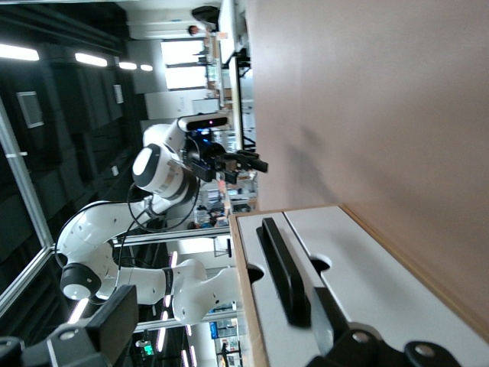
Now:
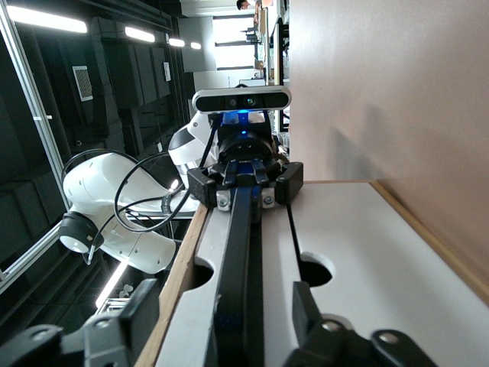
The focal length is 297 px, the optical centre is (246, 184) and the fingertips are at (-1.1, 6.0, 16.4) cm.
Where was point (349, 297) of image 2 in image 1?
[342, 276]
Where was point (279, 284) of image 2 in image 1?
[304, 272]
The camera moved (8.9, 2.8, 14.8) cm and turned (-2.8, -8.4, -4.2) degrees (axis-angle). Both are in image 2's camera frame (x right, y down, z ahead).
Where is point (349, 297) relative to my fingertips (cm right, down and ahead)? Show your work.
Same point in image 1: (342, 276)
Lens distortion: small
With the camera's turn undone = (342, 276) rotated by (2.8, 8.4, 4.2) degrees = (384, 274)
Parallax in x = 384 − 349 = 35 px
Pixels from centre = 384 − 246 = 138 px
Depth = (focal length × move right − pixels from centre × move ahead) / parallax = (297 × 8.9 − 138 × 14.8) / 35 = (2643.3 − 2042.4) / 35 = 600.9 / 35 = 17.2 cm
Right of the camera = (x − centre x) × depth / focal length = (349 − 246) × 17.2 / 297 = 6.0 cm
Down from the camera = (y − centre y) × depth / focal length = (297 − 184) × 17.2 / 297 = 6.5 cm
Offset = (right, down, depth) − fingertips = (6.0, 6.5, 17.2) − (-1.1, 6.0, 16.4) = (7.1, 0.5, 0.8) cm
Would the fingertips close on that exact spot? no
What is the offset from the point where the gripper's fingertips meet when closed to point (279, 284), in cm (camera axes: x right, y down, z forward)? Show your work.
Same point in image 1: (304, 272)
Lens distortion: small
With the camera's turn undone = (304, 272) rotated by (2.8, 8.4, 4.2) degrees = (343, 265)
Parallax in x = 343 − 279 = 64 px
Pixels from centre = 343 − 246 = 97 px
Depth = (focal length × move right − pixels from centre × move ahead) / parallax = (297 × 8.9 − 97 × 14.8) / 64 = (2643.3 − 1435.6) / 64 = 1207.7 / 64 = 18.9 cm
Right of the camera = (x − centre x) × depth / focal length = (279 − 246) × 18.9 / 297 = 2.1 cm
Down from the camera = (y − centre y) × depth / focal length = (284 − 184) × 18.9 / 297 = 6.4 cm
Offset = (right, down, depth) − fingertips = (2.1, 6.4, 18.9) − (-1.1, 6.0, 16.4) = (3.2, 0.4, 2.5) cm
Would the fingertips close on that exact spot? no
